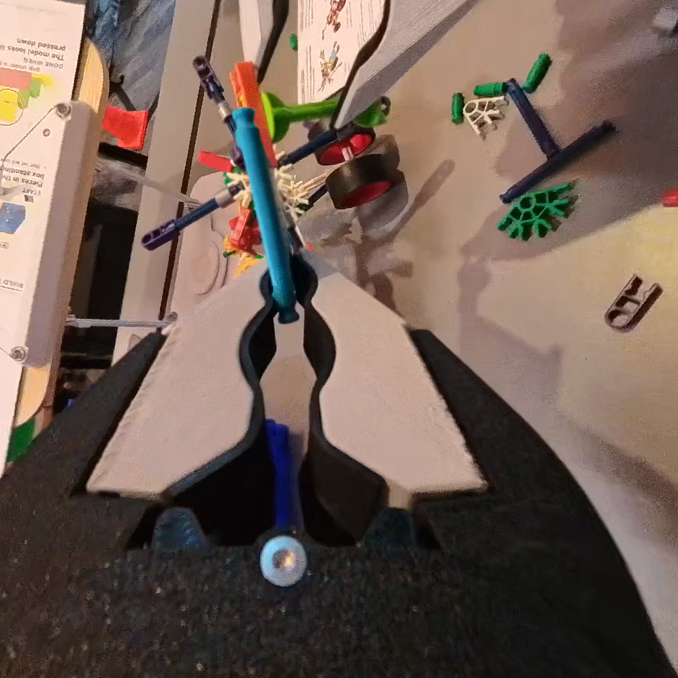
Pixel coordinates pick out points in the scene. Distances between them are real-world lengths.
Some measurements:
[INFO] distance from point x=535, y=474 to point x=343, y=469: 3.0 cm
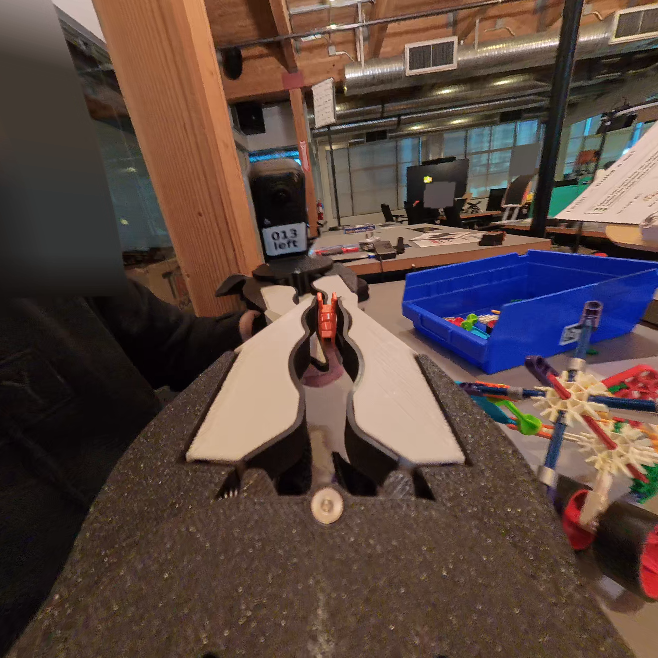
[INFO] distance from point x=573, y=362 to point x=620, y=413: 3.7 cm
